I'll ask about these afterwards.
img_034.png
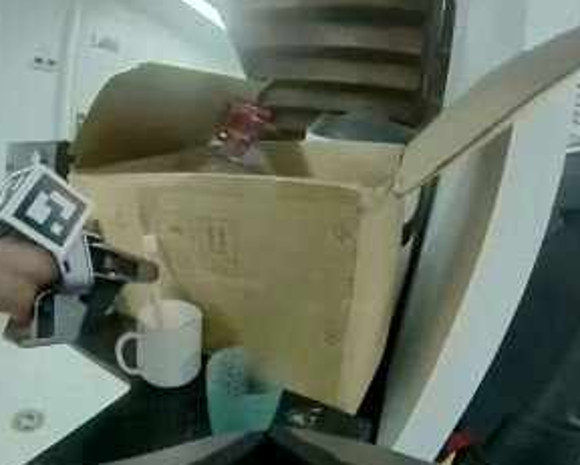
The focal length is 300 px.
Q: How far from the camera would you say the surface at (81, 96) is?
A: Around 2.197 m.
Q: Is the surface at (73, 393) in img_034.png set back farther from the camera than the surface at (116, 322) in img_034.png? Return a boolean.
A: False
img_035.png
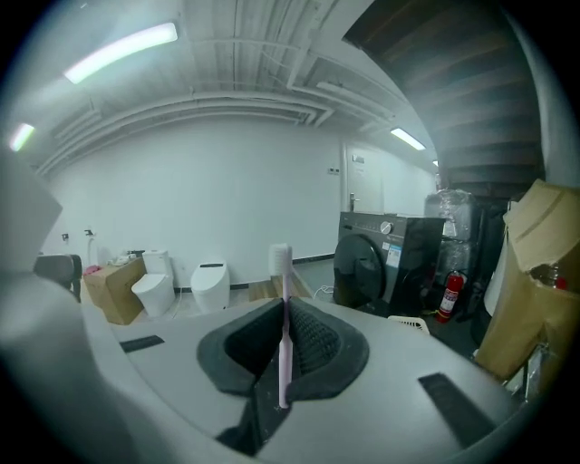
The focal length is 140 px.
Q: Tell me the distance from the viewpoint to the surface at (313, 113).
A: Around 1.545 m.
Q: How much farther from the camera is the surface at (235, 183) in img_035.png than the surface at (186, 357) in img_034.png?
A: 1.366 m.
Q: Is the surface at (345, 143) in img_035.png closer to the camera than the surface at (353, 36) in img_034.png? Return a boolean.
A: False
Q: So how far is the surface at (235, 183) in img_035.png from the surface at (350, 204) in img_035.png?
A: Around 1.872 m.
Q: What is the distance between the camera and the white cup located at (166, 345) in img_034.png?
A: Around 0.316 m.
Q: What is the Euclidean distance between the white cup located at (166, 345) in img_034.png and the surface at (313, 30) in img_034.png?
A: Around 2.030 m.
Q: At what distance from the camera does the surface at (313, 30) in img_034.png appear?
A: Around 1.768 m.
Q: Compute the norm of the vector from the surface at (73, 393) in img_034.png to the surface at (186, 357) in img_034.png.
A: Around 0.172 m.
